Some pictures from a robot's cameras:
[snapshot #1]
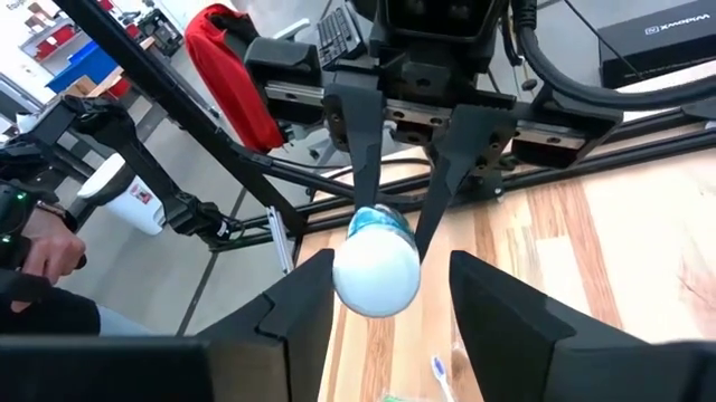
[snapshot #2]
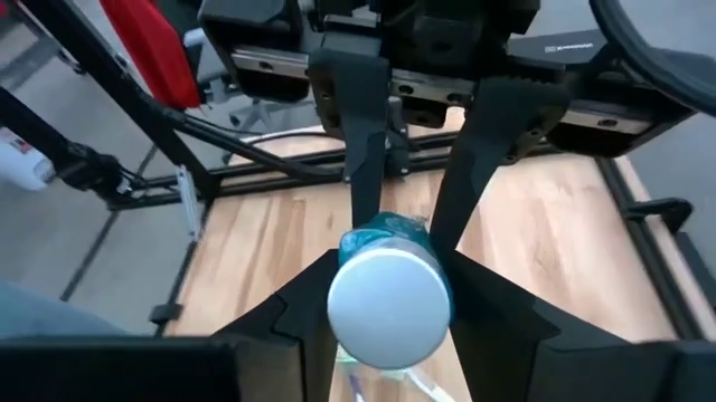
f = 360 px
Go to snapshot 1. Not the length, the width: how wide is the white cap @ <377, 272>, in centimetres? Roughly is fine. 2 cm or so.
